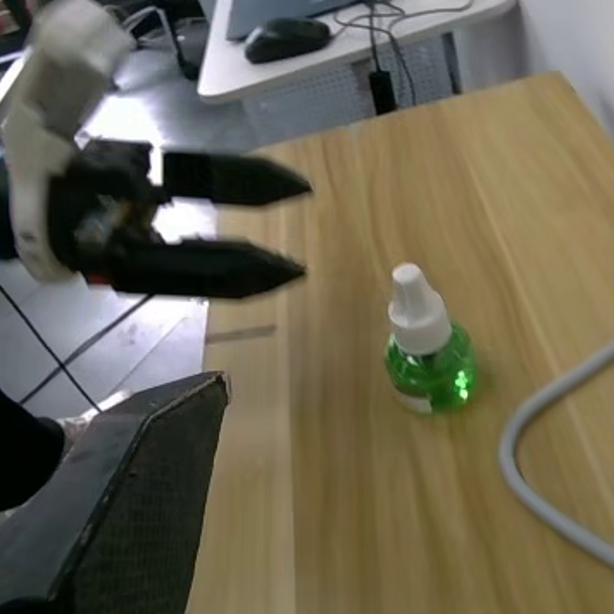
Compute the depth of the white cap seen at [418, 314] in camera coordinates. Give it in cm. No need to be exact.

32 cm

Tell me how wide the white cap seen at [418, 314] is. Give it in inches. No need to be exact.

1 in

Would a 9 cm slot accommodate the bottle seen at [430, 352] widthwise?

Yes

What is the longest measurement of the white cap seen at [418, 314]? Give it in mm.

44 mm

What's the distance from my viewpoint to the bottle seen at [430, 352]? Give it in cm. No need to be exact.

33 cm

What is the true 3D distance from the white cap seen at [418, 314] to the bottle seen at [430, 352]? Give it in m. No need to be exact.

0.02 m

